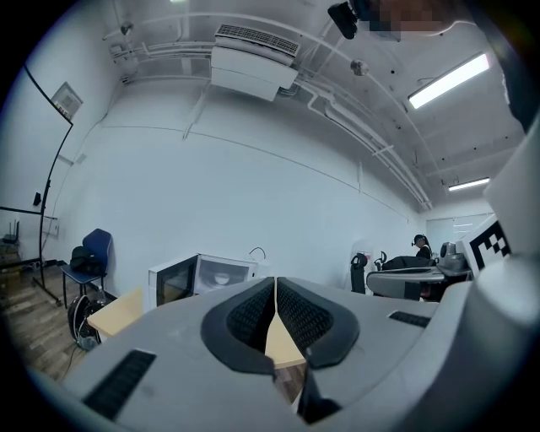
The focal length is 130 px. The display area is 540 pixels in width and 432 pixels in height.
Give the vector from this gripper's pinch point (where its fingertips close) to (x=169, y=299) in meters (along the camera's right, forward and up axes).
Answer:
(-0.372, 0.220, -0.249)

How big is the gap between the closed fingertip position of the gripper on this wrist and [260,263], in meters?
0.600

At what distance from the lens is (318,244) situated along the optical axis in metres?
1.452

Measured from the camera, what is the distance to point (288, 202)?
54.64 inches

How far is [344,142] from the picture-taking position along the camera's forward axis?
1863 millimetres

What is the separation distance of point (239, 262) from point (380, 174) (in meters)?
3.072

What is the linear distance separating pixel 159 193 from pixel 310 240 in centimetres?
166.6

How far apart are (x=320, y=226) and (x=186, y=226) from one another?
4.737 feet

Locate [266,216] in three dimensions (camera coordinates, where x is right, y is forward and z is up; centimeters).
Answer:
(-5.5, 129.2, -1.3)

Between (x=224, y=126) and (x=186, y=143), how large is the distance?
47.3 cm

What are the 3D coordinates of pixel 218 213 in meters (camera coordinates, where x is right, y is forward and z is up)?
(-0.496, 1.150, 0.012)

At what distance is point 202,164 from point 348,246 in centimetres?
207.2

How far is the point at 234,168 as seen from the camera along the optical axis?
4.070 ft

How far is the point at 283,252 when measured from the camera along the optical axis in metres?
1.304

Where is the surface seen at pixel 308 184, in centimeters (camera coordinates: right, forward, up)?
(44.8, 149.6, 37.7)

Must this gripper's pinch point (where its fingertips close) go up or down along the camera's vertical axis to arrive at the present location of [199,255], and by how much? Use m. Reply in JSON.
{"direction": "down", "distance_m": 0.154}

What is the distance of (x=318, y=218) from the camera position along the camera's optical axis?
4.876 ft

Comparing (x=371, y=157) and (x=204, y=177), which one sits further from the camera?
(x=371, y=157)

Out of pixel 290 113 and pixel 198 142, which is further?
pixel 290 113

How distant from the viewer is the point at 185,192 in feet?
3.498

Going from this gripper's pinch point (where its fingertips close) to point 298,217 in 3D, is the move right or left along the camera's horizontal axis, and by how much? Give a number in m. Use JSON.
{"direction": "right", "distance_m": 0.290}

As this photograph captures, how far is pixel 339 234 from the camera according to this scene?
5.152ft

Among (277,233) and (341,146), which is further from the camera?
(341,146)

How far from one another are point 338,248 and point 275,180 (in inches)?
46.96

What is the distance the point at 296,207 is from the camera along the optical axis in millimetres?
1409
